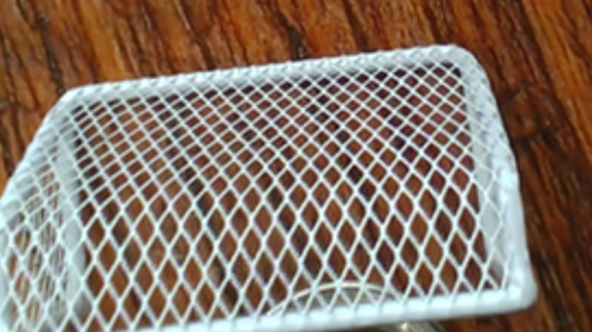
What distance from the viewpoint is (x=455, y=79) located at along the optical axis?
0.887 ft

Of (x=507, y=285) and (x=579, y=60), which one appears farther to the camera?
(x=579, y=60)

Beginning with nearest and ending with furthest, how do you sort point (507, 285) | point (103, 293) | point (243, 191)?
point (507, 285) < point (103, 293) < point (243, 191)

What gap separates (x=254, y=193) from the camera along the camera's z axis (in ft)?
0.912

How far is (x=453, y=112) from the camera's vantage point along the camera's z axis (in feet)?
0.892

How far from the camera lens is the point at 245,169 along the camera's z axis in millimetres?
276

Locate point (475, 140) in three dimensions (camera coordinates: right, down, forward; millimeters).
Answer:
(44, -6, 237)

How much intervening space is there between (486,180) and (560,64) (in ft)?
0.201

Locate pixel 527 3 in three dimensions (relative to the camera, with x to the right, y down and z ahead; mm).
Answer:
(65, -46, 272)

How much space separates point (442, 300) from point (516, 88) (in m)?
0.084

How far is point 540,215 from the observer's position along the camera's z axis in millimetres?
274

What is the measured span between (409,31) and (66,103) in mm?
97

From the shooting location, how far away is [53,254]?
0.821 ft

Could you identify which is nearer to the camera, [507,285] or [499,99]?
[507,285]

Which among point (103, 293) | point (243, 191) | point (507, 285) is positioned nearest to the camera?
point (507, 285)

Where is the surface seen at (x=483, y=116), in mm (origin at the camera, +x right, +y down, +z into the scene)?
(47, -12, 243)

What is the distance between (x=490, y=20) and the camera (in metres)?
0.273

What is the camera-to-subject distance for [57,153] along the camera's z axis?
10.55 inches

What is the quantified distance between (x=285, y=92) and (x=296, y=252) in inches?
1.75

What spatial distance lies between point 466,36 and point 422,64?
0.051 feet

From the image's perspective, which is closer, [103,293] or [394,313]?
[394,313]

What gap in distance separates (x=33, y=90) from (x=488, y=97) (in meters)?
0.127

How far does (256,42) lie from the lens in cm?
27.8
